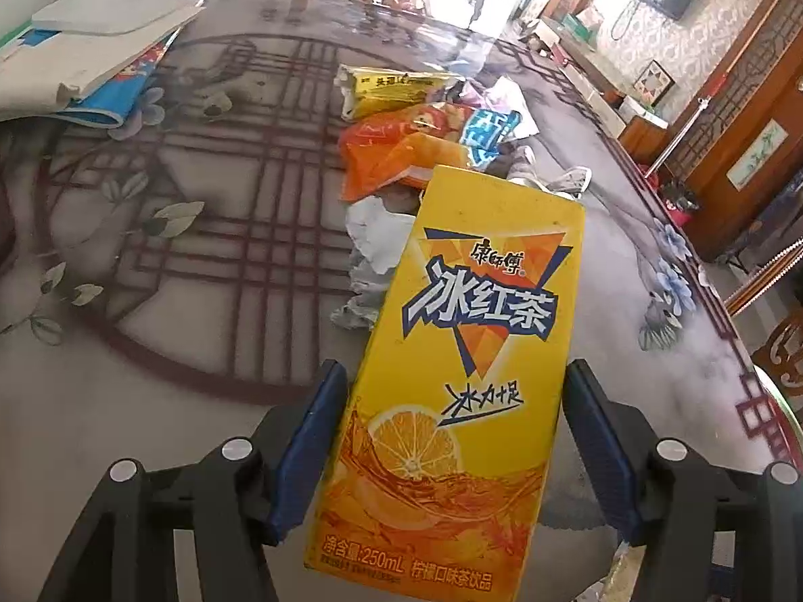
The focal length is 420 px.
Input: Is the yellow iced-tea carton near (461, 363) skinnier than 30 millimeters?
Options: No | Yes
Output: No
Input: Which horizontal direction in the frame leads the chair near (800, 350) to the orange wrapper near (386, 147)?
Options: left | right
Output: left
Input: From what you can see on screen, is the orange wrapper near (386, 147) up or down from the chair near (800, 350)?
Options: down | up
Output: up
Input: To get the yellow iced-tea carton near (461, 363) to the yellow packet near (386, 90), which way does it have to go in the frame: down or up?
Options: down | up
Output: up
Input: In terms of the image's left and right, which way does the chair near (800, 350) go to reach the yellow packet near (386, 90)?
Options: right | left
Output: left
Input: Does the chair near (800, 350) have to move farther from or closer to the camera to get to the yellow packet near (386, 90)?
Options: farther | closer
Output: closer
Input: In relation to the yellow iced-tea carton near (461, 363), is the chair near (800, 350) right or left in the image?
Options: left | right
Output: right
